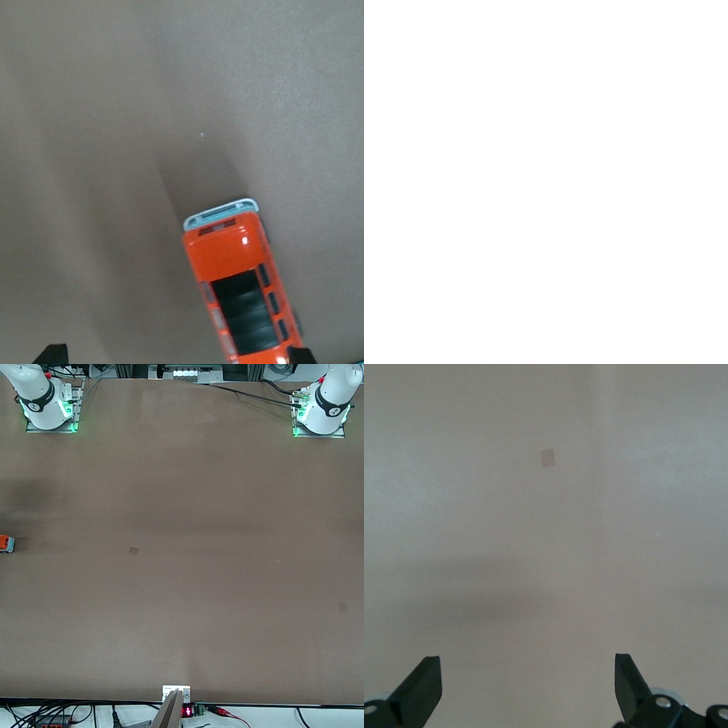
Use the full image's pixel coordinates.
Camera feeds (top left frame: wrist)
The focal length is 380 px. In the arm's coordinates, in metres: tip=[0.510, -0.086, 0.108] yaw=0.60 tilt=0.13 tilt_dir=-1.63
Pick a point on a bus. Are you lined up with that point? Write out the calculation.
Bus: pixel (236, 301)
Spot straight below the gripper: (197, 296)
Gap right in the image: about 0.024 m
Gap up in the image: about 0.000 m
Image right, in the arm's axes = (cos(yaw), sin(yaw)) = (cos(0.60), sin(0.60)) = (0.825, 0.565)
Image up, in the arm's axes = (-sin(yaw), cos(yaw)) = (-0.565, 0.825)
Move = gap right * image right + gap up * image up = 0.024 * (0.825, 0.565) + 0.000 * (-0.565, 0.825) = (0.020, 0.014) m
Target = tip + move = (0.510, -0.086) + (0.020, 0.014) = (0.530, -0.072) m
Length of the move = sqrt(0.020^2 + 0.014^2) = 0.024 m
Lined up (within 0.02 m)? 0.024 >= 0.02, so no
